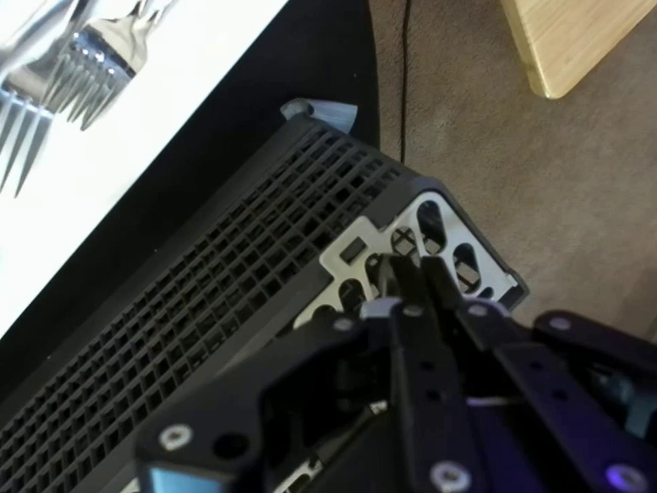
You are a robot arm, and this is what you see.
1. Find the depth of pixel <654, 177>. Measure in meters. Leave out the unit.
1.975
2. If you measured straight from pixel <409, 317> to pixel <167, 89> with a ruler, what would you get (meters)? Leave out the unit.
0.183
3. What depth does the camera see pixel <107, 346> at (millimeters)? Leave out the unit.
277
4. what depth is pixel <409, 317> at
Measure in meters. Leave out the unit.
0.126
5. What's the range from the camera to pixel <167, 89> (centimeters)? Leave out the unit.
24.7
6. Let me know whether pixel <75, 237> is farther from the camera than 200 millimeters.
yes
